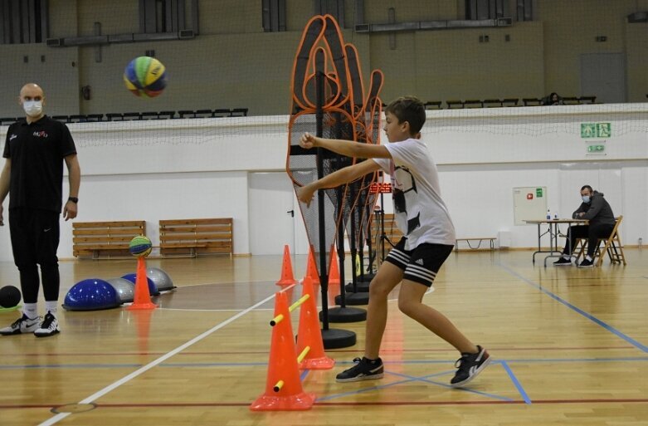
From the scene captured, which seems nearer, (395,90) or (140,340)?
(140,340)

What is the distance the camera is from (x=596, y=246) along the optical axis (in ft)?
39.6

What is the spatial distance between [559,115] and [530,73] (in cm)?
319

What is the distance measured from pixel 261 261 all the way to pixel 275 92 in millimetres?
7211

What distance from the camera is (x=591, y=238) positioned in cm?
1203

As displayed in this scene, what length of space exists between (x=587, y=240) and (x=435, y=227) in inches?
424

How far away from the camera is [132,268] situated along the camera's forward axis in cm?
1488

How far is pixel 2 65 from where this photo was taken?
2269 cm

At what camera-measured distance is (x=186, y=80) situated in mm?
22141

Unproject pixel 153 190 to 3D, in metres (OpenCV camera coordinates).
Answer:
(-4.94, -0.65, 19.62)

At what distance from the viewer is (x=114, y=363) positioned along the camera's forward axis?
4531mm

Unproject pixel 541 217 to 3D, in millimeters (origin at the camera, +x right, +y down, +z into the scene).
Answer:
(6038, 138, 18750)

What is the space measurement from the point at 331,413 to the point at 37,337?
339 cm

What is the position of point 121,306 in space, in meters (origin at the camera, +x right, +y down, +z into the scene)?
(-2.33, 1.07, 7.78)

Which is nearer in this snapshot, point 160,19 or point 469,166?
point 469,166

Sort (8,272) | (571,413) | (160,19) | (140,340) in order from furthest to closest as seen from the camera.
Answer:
1. (160,19)
2. (8,272)
3. (140,340)
4. (571,413)

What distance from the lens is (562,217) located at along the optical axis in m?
18.7

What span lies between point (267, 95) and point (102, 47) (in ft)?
19.6

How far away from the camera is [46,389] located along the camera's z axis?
12.5 ft

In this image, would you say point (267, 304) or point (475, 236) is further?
point (475, 236)

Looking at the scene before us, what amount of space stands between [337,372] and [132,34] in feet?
67.4

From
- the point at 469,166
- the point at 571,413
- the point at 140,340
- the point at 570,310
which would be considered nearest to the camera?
the point at 571,413

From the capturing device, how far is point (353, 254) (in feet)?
23.5
